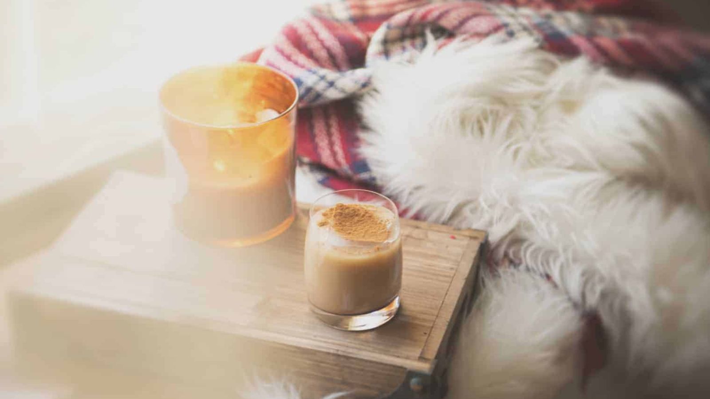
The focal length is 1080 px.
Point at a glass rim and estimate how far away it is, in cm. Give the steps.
Location: (229, 126)
Endpoints: (159, 98), (298, 94)
Apparent size = sqrt((298 - 159)^2 + (98 - 94)^2) = 139 px
Real size: about 10.6 cm
Distance = focal length * real size / apparent size = 1080 * 10.6 / 139 = 82.4 cm
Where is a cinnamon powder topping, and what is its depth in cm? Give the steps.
Location: (356, 222)
Endpoints: (322, 214), (388, 229)
Apparent size = sqrt((388 - 322)^2 + (229 - 214)^2) = 68 px
Real size: about 4.8 cm
Distance = focal length * real size / apparent size = 1080 * 4.8 / 68 = 76.2 cm
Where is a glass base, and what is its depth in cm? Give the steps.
Location: (359, 318)
Endpoints: (321, 320), (396, 313)
Apparent size = sqrt((396 - 321)^2 + (320 - 313)^2) = 75 px
Real size: about 5.5 cm
Distance = focal length * real size / apparent size = 1080 * 5.5 / 75 = 79.2 cm
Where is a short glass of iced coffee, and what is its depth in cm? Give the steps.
Location: (353, 259)
Endpoints: (352, 189), (355, 330)
Apparent size = sqrt((355 - 352)^2 + (330 - 189)^2) = 141 px
Real size: about 10.0 cm
Distance = focal length * real size / apparent size = 1080 * 10.0 / 141 = 76.6 cm
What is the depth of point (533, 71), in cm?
94.1
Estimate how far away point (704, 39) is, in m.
0.901
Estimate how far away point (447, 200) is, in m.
0.901
